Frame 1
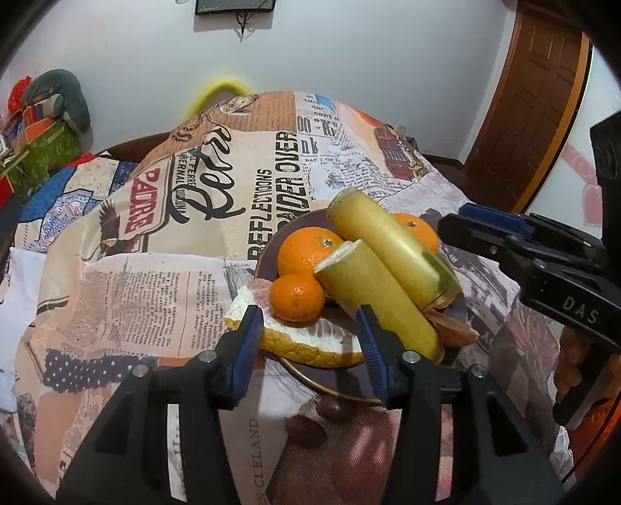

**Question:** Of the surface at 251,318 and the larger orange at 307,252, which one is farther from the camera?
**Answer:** the larger orange at 307,252

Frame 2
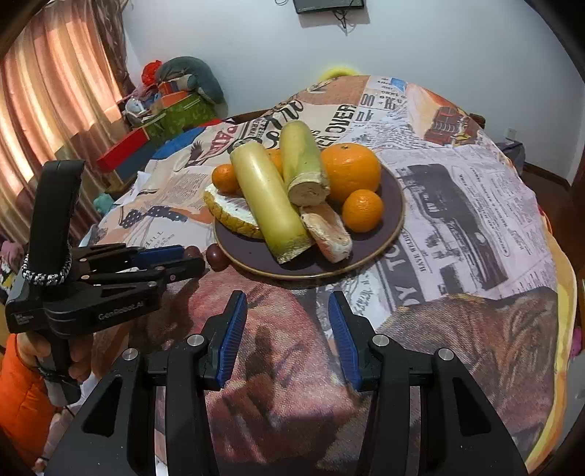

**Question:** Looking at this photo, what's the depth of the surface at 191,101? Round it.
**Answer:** 129 centimeters

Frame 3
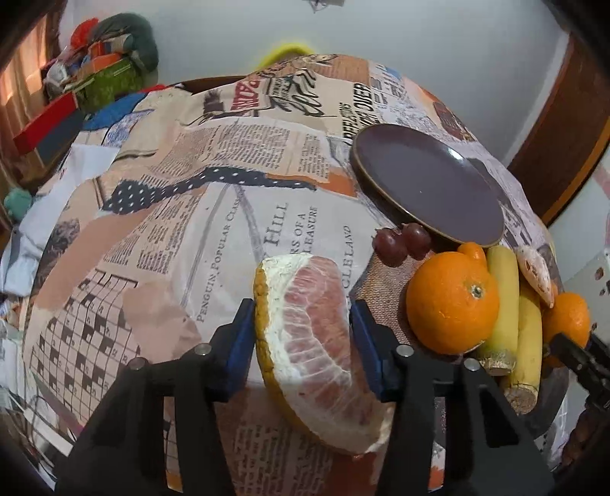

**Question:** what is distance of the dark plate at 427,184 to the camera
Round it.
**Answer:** 22 centimeters

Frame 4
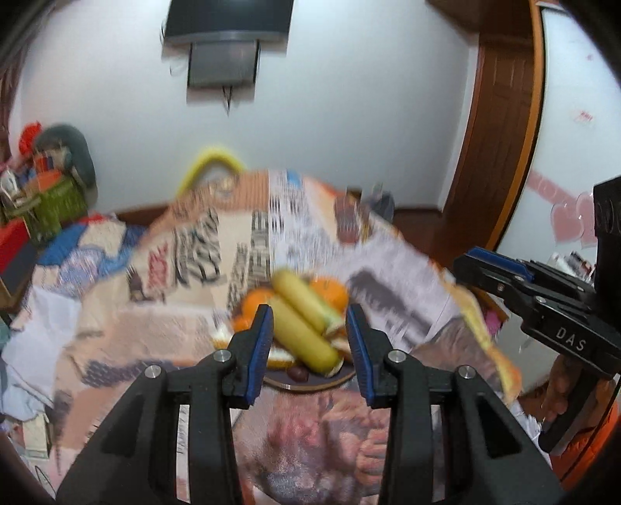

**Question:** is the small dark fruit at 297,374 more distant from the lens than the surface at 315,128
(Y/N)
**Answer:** N

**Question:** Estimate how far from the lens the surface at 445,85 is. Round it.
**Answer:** 147 centimeters

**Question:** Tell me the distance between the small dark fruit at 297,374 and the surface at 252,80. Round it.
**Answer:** 141 centimeters

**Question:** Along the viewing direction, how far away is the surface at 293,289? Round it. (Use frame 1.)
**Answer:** 13 centimeters

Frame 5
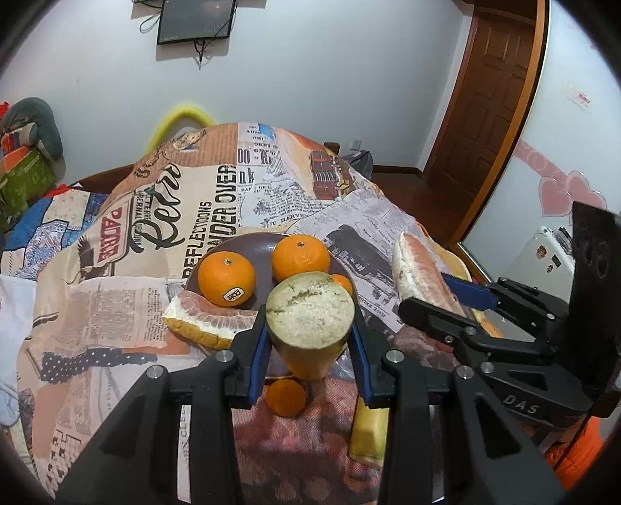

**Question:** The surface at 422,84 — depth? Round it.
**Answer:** 151 centimeters

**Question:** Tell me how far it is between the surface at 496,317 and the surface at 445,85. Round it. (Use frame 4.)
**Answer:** 189 centimeters

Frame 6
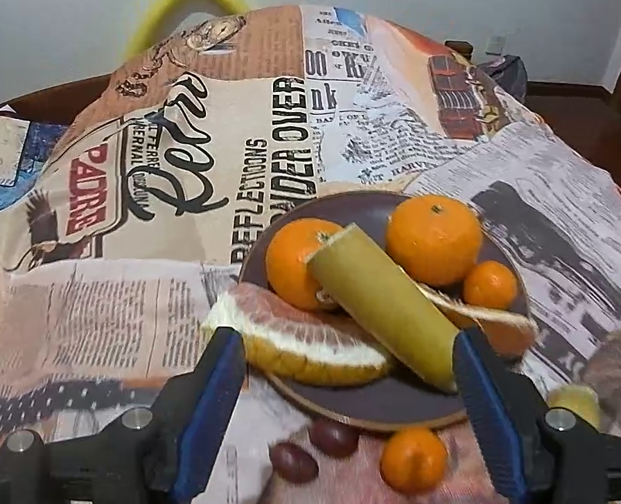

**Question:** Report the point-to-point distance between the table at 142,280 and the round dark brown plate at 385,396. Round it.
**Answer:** 18 centimeters

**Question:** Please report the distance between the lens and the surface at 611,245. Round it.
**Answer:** 34 centimeters

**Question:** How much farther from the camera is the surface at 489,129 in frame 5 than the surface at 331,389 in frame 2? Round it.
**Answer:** 124 centimeters

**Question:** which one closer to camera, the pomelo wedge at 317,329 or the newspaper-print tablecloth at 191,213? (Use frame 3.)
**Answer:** the pomelo wedge

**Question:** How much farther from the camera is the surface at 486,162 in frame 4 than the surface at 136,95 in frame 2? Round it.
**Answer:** 31 centimeters

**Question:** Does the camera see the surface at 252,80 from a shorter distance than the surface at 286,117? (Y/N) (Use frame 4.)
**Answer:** Y

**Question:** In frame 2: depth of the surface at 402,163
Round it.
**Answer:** 24 centimeters

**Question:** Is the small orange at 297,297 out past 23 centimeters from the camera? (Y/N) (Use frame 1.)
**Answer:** N

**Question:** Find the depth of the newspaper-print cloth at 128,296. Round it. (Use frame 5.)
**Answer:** 21 centimeters

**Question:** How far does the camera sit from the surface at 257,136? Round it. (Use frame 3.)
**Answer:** 21 centimeters

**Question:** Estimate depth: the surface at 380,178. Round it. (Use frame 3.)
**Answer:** 20 centimeters

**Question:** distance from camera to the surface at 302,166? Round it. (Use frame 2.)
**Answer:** 16 centimeters

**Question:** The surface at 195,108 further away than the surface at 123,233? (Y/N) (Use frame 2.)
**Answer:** Y

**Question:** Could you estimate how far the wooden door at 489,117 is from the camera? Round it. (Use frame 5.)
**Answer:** 131 centimeters

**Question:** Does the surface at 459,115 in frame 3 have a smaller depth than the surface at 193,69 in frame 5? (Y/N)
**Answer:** N

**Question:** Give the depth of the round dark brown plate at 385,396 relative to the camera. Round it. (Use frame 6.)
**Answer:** 23 centimeters

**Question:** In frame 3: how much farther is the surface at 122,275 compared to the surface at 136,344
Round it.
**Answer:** 2 centimeters

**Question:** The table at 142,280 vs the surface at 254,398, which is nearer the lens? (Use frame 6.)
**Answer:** the surface at 254,398

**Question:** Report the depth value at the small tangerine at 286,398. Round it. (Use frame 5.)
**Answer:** 17 centimeters

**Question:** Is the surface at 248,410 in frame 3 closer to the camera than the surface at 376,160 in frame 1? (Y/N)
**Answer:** Y

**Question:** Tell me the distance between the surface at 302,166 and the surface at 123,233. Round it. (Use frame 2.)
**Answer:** 33 centimeters

